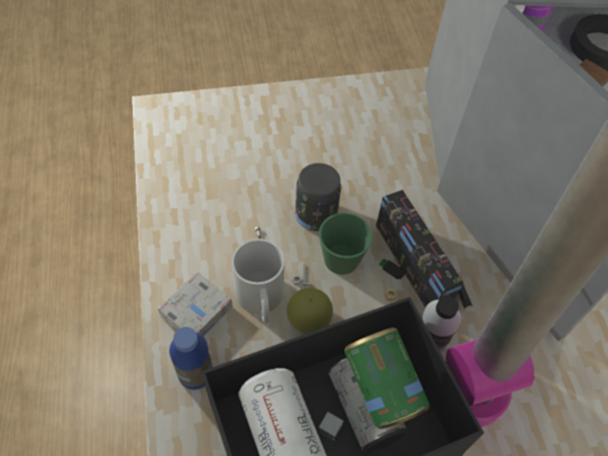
The box at pixel 416,249 is how far from the camera (cm)? Roughly is fine. Return JSON. -> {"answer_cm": 96}
Who's farther from the camera here, the cup at pixel 344,241 or the surface at 40,148? Return JSON. -> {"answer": "surface at 40,148"}
Any idea how far the bottle at pixel 442,320 is from the jar at pixel 316,195 (cm)? Roughly is fine. Return JSON. -> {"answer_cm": 27}
Pick the farther one: the bottle at pixel 442,320 or the surface at 44,22. Return JSON. -> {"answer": "surface at 44,22"}
Q: distance between the box at pixel 416,249 and the surface at 472,55 (cm)? Roughly is fine. Return JSON. -> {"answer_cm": 30}
Is the gap between the camera and the jar at pixel 316,195 smaller than 50 centimeters? Return JSON. -> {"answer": false}
The surface at 258,24 and the surface at 255,397: which one is nearer to the camera? Return JSON. -> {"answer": "surface at 255,397"}
58 centimeters — is the surface at 599,30 closer than that to the camera? Return JSON. -> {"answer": false}
